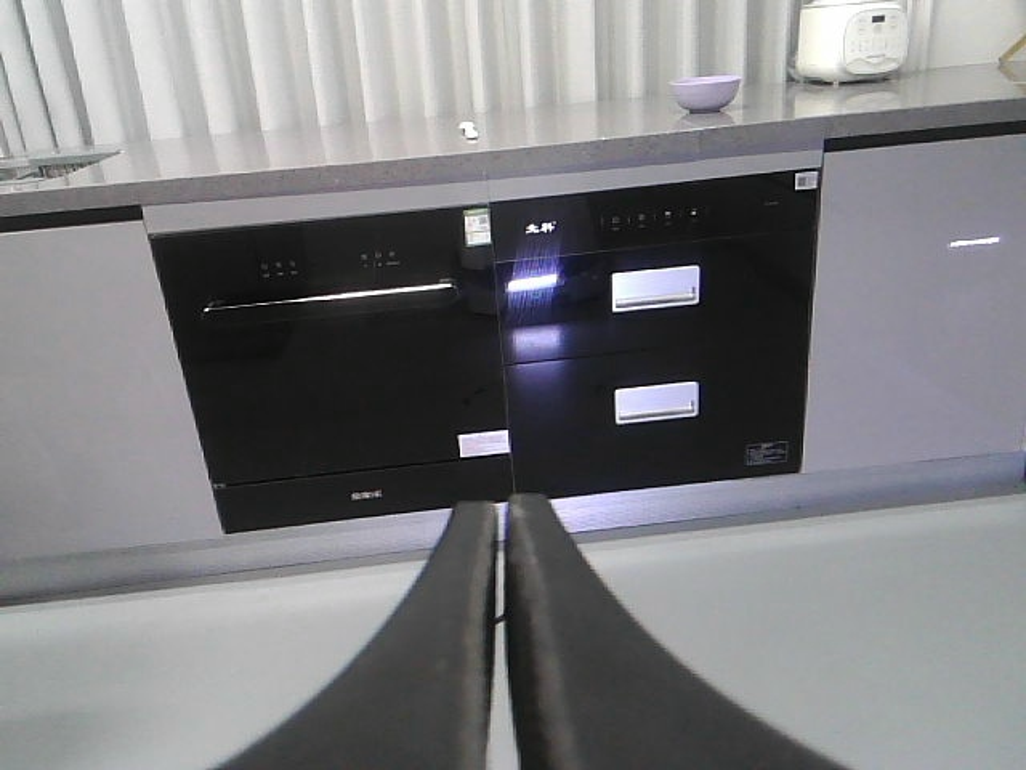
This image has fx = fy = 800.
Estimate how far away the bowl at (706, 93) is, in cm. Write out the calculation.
Actual size ≈ 11.1 cm
Endpoints: (674, 93), (735, 93)
Size in pixels = 735 − 674 = 61 px
Depth = focal length × actual size ÷ size in pixels = 800 × 11.1 ÷ 61 = 145.6 cm
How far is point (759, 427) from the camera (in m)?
1.605
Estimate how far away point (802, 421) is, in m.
1.607
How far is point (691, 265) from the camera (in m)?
1.460
